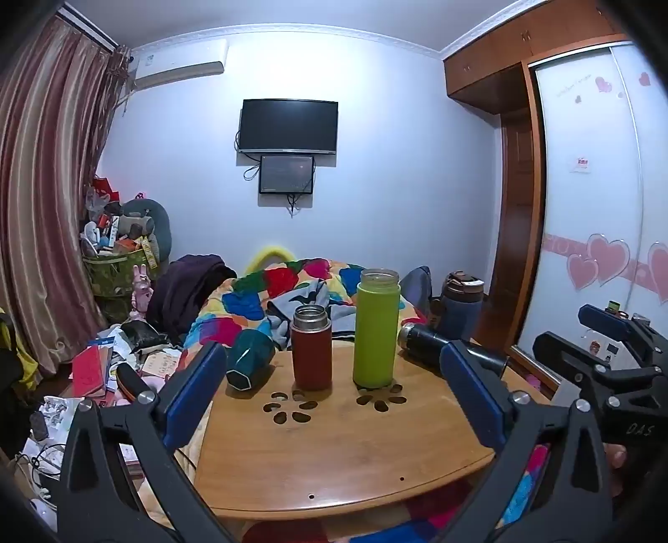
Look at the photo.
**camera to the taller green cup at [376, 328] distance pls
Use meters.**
0.35

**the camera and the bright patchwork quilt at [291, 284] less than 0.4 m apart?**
no

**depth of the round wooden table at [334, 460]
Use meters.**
0.24

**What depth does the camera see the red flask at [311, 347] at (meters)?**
0.35

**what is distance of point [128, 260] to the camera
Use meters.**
1.31

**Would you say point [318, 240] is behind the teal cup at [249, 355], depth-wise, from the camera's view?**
yes

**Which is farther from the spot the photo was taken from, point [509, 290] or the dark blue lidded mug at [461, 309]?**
point [509, 290]

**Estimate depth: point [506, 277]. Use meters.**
2.17

